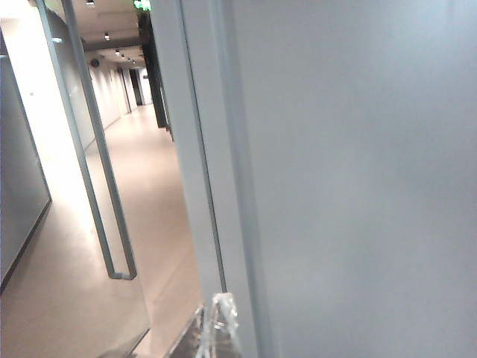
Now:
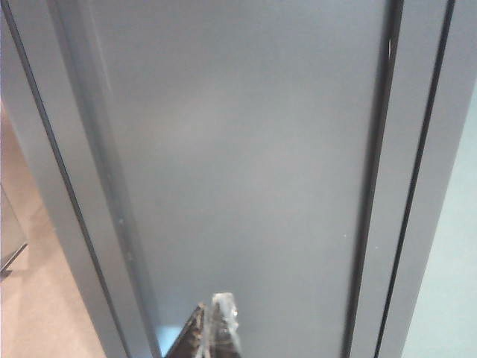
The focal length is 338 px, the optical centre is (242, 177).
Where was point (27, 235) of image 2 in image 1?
[150, 319]
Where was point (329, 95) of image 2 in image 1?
out of view
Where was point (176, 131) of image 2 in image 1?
out of view
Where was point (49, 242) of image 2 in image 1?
[167, 330]
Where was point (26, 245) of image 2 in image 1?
[149, 329]
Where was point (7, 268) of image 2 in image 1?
[133, 352]
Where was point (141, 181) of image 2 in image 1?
out of view
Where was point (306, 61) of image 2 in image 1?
out of view
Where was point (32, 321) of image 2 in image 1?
out of view
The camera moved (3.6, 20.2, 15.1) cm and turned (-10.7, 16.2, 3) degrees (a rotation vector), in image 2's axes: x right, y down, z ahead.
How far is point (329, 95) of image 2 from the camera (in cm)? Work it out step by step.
In image 1: out of view, so can't triangulate
Estimated depth ≈ 23.4 cm
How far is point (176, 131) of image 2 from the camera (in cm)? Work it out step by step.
In image 1: out of view, so can't triangulate
Estimated depth ≈ 24.1 cm
